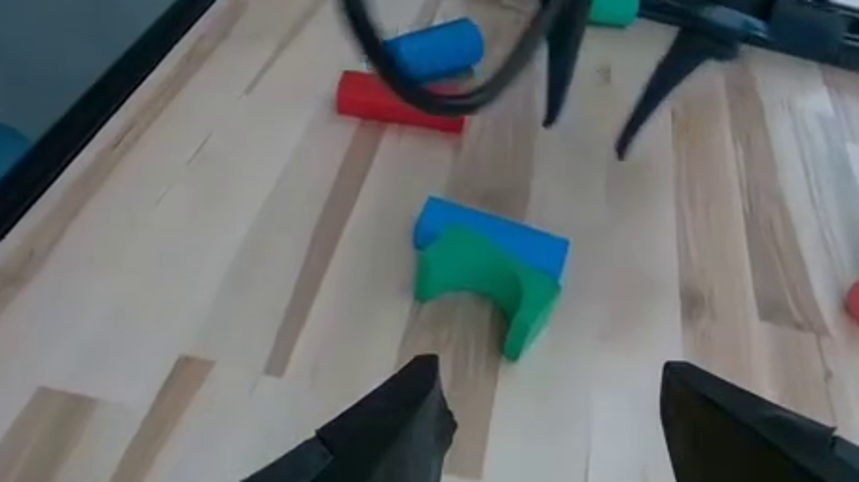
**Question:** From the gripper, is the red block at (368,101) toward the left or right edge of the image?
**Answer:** Left

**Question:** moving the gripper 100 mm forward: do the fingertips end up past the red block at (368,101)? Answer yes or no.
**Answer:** No

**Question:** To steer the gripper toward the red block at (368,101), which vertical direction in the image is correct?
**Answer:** Up

